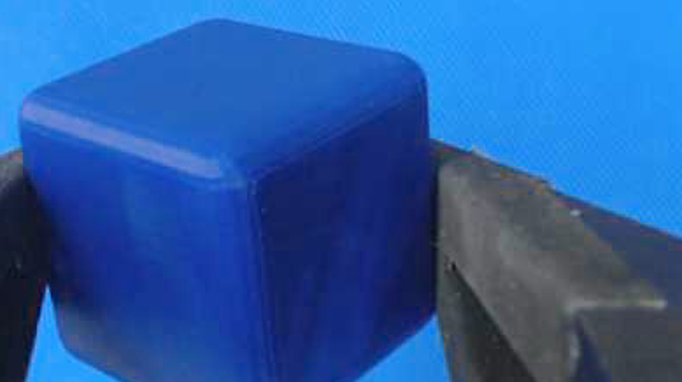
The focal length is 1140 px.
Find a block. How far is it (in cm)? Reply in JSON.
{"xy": [227, 216], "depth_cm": 10.9}
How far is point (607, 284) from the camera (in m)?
0.095
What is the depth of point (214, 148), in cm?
11.1
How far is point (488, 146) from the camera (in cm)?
25.1
